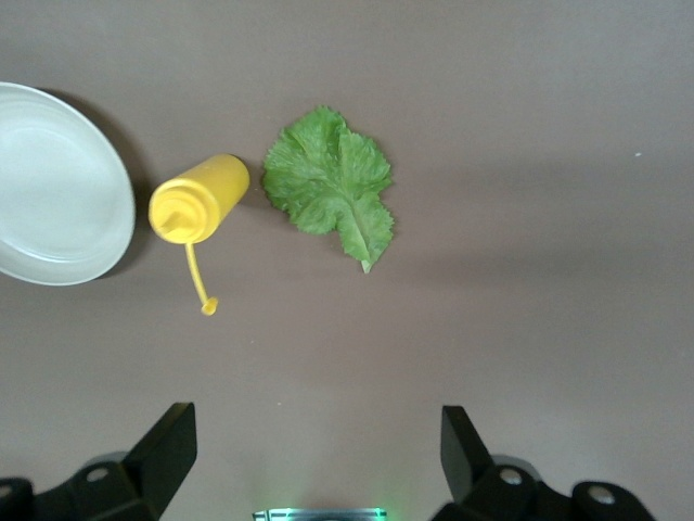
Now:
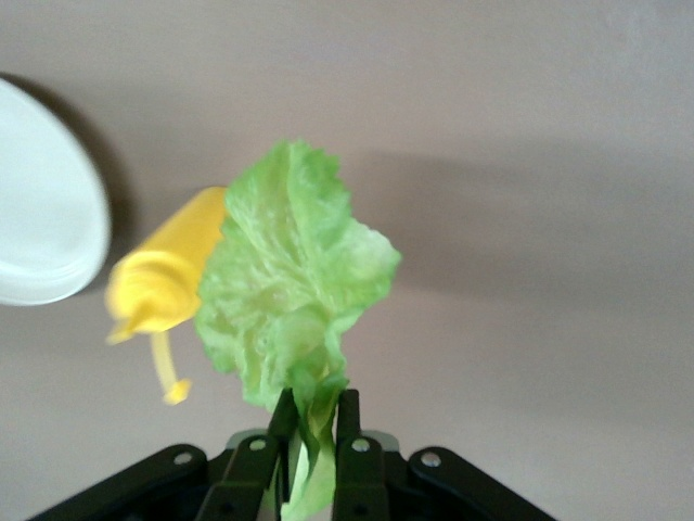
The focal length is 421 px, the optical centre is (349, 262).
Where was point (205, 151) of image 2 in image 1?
[204, 127]
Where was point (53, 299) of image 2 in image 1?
[94, 274]
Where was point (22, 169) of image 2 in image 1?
[58, 167]
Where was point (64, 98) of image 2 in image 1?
[86, 102]
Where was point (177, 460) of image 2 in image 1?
on the gripper
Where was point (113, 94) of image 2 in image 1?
[125, 92]
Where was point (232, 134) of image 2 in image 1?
[224, 109]
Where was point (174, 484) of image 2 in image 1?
on the gripper
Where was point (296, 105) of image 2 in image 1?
[271, 77]
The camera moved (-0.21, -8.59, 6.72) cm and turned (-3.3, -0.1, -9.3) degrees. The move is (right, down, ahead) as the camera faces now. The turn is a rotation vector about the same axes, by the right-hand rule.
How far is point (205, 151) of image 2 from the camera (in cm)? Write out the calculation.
Match in image 1: (204, 127)
Lens distortion: small
Corrected for the turn = (204, 127) rotated by (3.3, 0.1, 9.3) degrees = (228, 78)
Shift in y = 78 − 151 = -73 px
Pixels from centre = 78 − 262 = -184 px
Depth = (focal length × move down − pixels from centre × move ahead) ÷ shift = (421 × (-8.59) − (-184) × 6.72) ÷ (-73) = (-3616.39 − (-1236.48)) ÷ (-73) = -2379.91 ÷ (-73) = 32.6 cm
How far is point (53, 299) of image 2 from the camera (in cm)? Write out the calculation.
Match in image 1: (94, 274)
Lens distortion: small
Corrected for the turn = (94, 274) rotated by (3.3, 0.1, 9.3) degrees = (98, 208)
Shift in y = 208 − 299 = -91 px
Pixels from centre = 208 − 262 = -54 px
Depth = (focal length × move down − pixels from centre × move ahead) ÷ shift = (421 × (-8.59) − (-54) × 6.72) ÷ (-91) = (-3616.39 − (-362.88)) ÷ (-91) = -3253.51 ÷ (-91) = 35.8 cm
